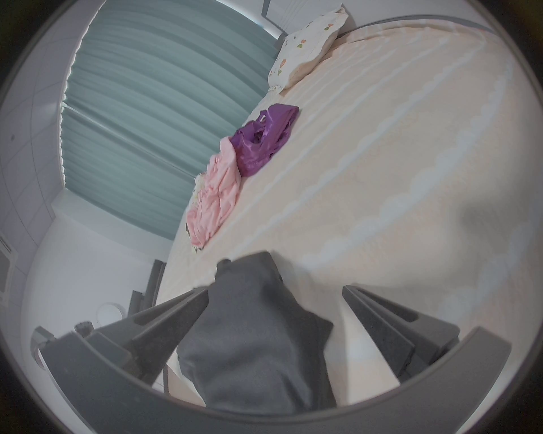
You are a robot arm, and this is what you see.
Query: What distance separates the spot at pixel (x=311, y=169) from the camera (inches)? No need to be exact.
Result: approx. 7 in
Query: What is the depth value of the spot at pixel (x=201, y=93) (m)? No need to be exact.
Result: approx. 1.04 m
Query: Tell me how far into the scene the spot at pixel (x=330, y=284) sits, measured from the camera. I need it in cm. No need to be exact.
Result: approx. 10 cm
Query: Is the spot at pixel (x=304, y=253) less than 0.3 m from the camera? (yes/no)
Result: yes
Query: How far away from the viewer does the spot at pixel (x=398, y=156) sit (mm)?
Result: approx. 95 mm
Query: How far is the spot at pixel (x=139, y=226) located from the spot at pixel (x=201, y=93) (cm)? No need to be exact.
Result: approx. 245 cm
